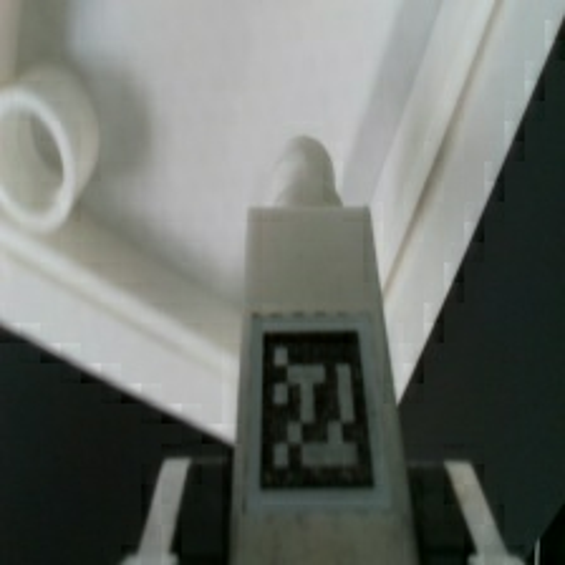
lens-to-pixel (470, 129) distance (millimetres):
152
lens-to-pixel (71, 321) distance (millimetres):
170
lens-to-pixel (490, 238) distance (millimetres):
199
lens-to-pixel (515, 258) distance (millimetres):
202
lens-to-pixel (465, 306) distance (millimetres):
209
lens-to-pixel (3, 225) distance (millimetres):
158
range to pixel (402, 137) (millimetres):
174
distance from pixel (515, 258) to pixel (402, 137) (millimetres):
76
